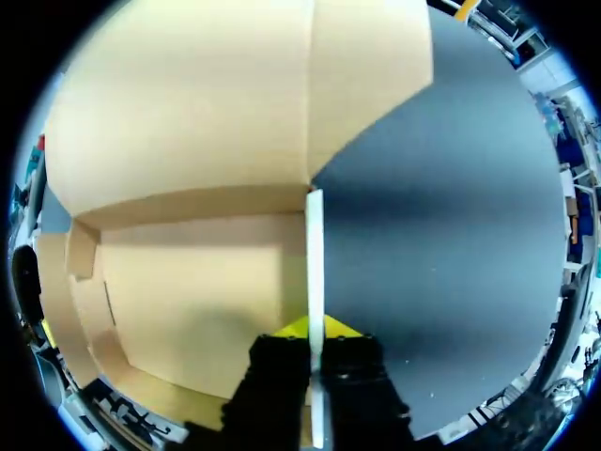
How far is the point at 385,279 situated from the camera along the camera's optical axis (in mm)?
108

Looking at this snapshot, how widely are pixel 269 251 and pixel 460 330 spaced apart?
0.506 ft

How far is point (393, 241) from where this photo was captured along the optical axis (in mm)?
108

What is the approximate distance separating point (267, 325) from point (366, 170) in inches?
4.22

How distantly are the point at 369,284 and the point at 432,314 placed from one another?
5.5 cm

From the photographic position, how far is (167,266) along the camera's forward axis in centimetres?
10.3

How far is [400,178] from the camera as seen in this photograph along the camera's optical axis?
0.11 meters

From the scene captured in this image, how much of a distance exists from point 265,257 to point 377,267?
6.3cm

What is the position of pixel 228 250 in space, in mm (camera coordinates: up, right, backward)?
(-6, -48, -104)

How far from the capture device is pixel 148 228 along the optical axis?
10.3 cm

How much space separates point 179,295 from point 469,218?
20.6 cm

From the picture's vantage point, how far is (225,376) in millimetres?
106

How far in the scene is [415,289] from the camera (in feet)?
0.36

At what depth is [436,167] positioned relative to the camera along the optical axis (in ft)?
0.35

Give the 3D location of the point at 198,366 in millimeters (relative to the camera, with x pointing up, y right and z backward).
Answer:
(-94, -85, -105)

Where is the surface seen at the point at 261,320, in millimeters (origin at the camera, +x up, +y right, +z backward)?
(-47, -30, -105)

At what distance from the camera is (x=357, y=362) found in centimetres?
6.1

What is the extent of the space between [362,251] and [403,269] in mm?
29
